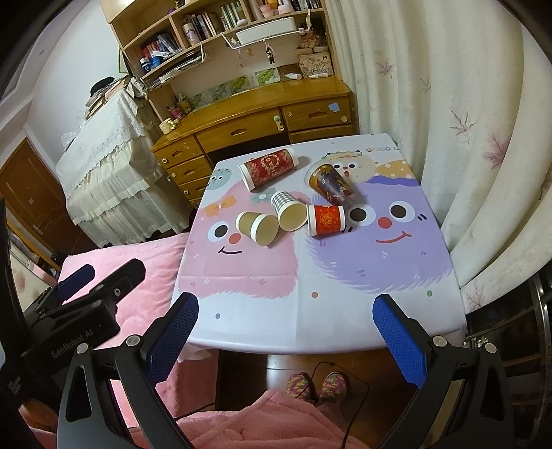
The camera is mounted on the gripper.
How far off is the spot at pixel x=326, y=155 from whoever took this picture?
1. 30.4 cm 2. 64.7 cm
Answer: 2. 64.7 cm
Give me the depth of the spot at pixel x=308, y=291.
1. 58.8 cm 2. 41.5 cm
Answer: 2. 41.5 cm
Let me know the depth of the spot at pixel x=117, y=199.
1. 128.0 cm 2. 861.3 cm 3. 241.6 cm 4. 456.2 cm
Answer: 1. 128.0 cm
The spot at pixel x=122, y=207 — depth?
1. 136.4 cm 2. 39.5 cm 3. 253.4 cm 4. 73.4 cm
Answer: 1. 136.4 cm
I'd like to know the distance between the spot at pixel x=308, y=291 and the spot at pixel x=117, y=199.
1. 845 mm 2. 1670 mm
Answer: 2. 1670 mm
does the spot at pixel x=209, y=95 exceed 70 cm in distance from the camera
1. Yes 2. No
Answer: 1. Yes
